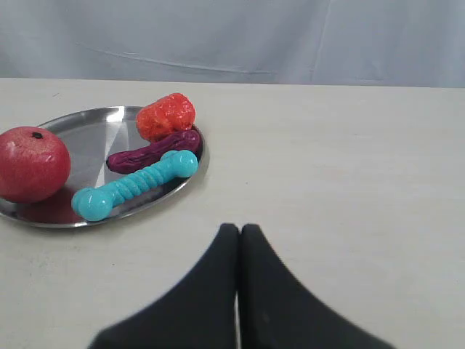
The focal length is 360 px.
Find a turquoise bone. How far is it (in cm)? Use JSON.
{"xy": [134, 185], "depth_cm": 38.8}
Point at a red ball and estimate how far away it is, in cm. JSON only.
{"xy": [33, 163], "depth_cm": 36.5}
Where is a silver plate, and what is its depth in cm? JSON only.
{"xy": [95, 120], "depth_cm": 54.9}
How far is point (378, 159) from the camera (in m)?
0.468
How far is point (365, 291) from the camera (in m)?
0.308
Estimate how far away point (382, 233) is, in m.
0.362
